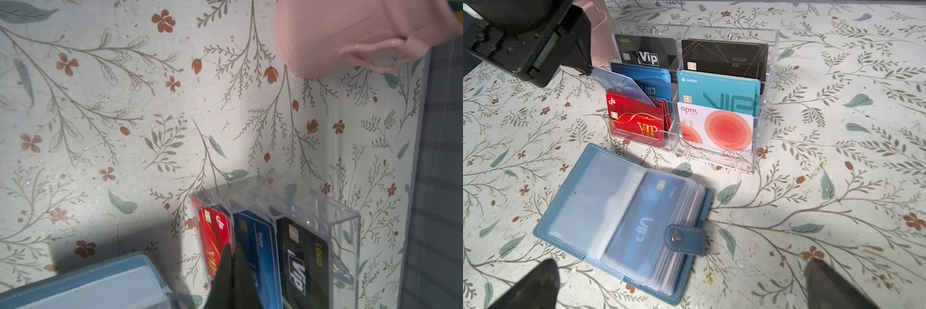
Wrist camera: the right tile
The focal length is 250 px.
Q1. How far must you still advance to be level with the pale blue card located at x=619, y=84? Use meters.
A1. 0.222 meters.

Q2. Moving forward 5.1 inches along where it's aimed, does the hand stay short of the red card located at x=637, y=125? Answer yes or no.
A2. Yes.

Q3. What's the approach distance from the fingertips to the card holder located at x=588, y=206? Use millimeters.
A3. 139 millimeters.

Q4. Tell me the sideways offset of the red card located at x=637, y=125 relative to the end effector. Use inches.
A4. Left 2.2 inches.

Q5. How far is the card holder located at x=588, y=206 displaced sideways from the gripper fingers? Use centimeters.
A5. Left 9.7 centimeters.

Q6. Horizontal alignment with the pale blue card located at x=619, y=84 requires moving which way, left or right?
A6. Left.

